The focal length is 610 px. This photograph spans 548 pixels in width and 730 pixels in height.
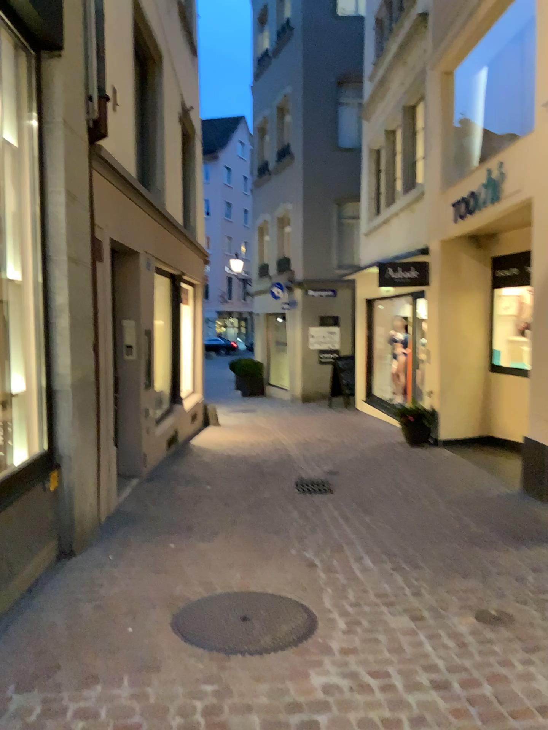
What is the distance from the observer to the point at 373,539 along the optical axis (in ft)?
14.5

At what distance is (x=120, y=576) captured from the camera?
12.1ft

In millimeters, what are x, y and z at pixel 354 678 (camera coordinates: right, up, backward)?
(335, -1331, -2506)

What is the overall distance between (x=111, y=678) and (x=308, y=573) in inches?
61.5

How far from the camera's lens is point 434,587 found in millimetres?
3535

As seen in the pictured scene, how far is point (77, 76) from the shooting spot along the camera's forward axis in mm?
3770

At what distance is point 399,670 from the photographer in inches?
101

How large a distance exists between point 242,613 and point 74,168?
9.33ft

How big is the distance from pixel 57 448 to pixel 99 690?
1744 mm

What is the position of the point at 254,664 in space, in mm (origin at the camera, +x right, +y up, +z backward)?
(-81, -1330, -2621)

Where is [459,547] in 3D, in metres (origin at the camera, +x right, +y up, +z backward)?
(1.31, -1.34, -4.25)

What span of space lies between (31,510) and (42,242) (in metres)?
1.67

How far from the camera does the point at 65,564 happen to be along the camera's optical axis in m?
3.84

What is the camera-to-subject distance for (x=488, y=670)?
255cm

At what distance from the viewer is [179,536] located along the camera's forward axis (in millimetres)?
4551

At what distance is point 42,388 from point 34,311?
19.5 inches

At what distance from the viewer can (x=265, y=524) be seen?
15.8 ft
